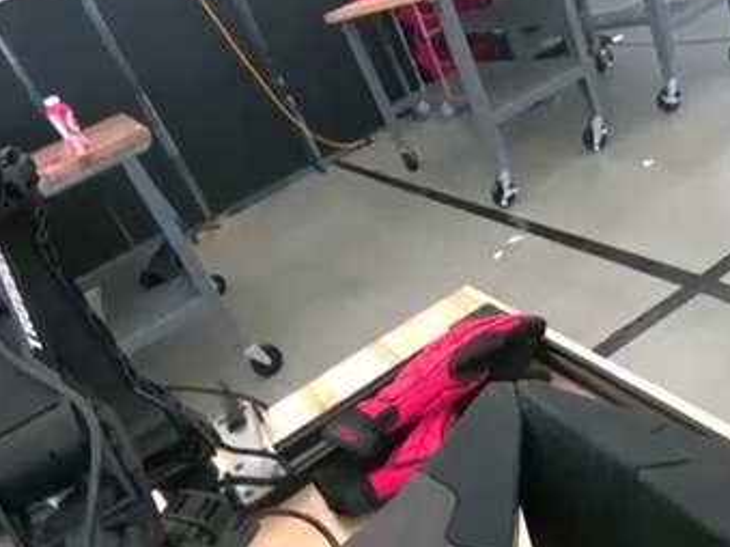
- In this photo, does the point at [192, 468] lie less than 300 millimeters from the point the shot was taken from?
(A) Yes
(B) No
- B
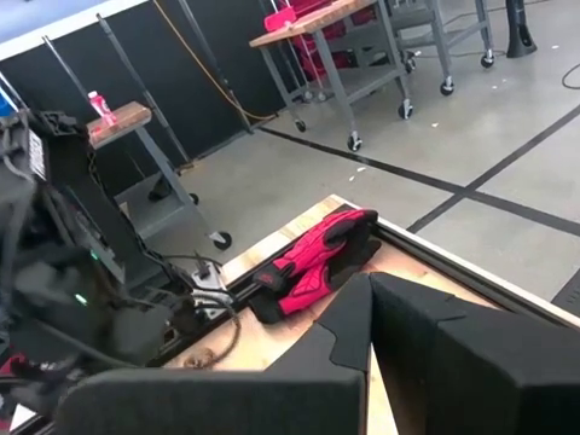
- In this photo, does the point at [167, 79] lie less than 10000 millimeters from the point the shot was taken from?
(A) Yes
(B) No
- A
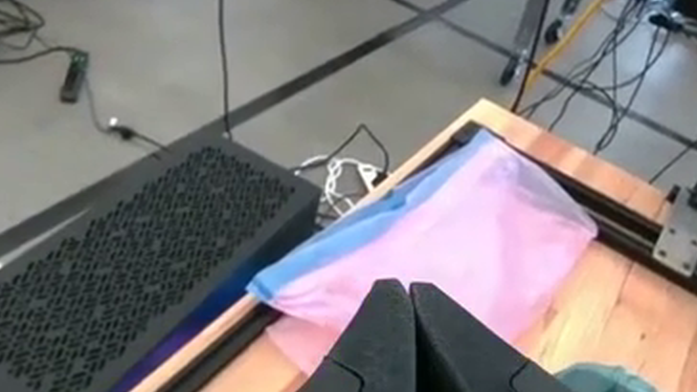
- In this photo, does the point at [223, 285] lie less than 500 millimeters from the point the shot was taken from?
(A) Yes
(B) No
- B
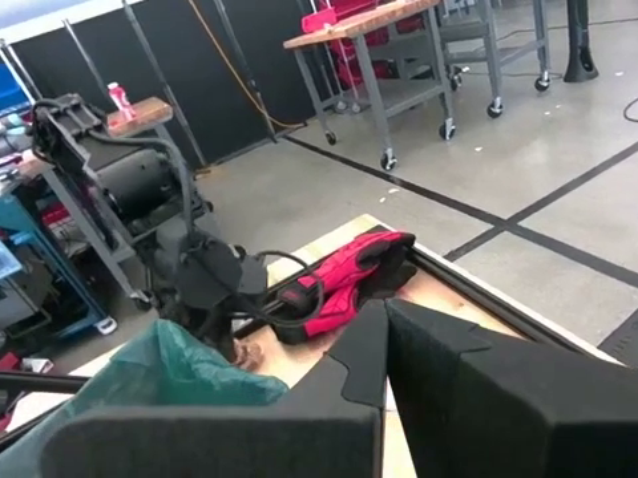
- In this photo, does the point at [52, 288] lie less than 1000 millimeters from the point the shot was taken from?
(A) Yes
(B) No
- B
